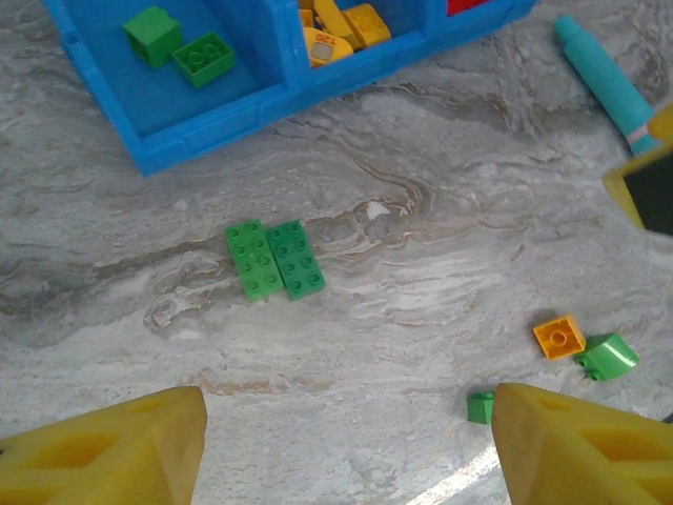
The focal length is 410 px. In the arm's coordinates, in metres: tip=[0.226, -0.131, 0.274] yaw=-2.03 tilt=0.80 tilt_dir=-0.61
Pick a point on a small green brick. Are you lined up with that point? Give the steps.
Small green brick: at (481, 405)
Going straight down, the gripper lands at: (297, 403)
Gap right in the picture ~ 0.148 m
Gap up in the picture ~ -0.002 m
Picture right, in the arm's axes = (cos(yaw), sin(yaw)) = (cos(-2.03), sin(-2.03)) = (-0.443, -0.896)
Picture up, in the arm's axes = (-sin(yaw), cos(yaw)) = (0.896, -0.443)
Move = gap right * picture right + gap up * picture up = 0.148 * (-0.443, -0.896) + (-0.002) * (0.896, -0.443) = (-0.067, -0.132) m
New position = tip + move = (0.226, -0.131) + (-0.067, -0.132) = (0.159, -0.263) m
Length of the move = sqrt((-0.067)**2 + (-0.132)**2) = 0.148 m
Lined up (within 0.02 m)? 0.148 >= 0.02, so no
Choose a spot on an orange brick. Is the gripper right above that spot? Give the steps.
Orange brick: at (557, 336)
Going straight down, the gripper lands at: (297, 403)
Gap right in the picture ~ 0.236 m
Gap up in the picture ~ 0.058 m
Picture right, in the arm's axes = (cos(yaw), sin(yaw)) = (cos(-2.03), sin(-2.03)) = (-0.443, -0.896)
Picture up, in the arm's axes = (-sin(yaw), cos(yaw)) = (0.896, -0.443)
Move = gap right * picture right + gap up * picture up = 0.236 * (-0.443, -0.896) + 0.058 * (0.896, -0.443) = (-0.053, -0.237) m
New position = tip + move = (0.226, -0.131) + (-0.053, -0.237) = (0.173, -0.368) m
Length of the move = sqrt((-0.053)**2 + (-0.237)**2) = 0.243 m
Lined up (within 0.02 m)? 0.243 >= 0.02, so no
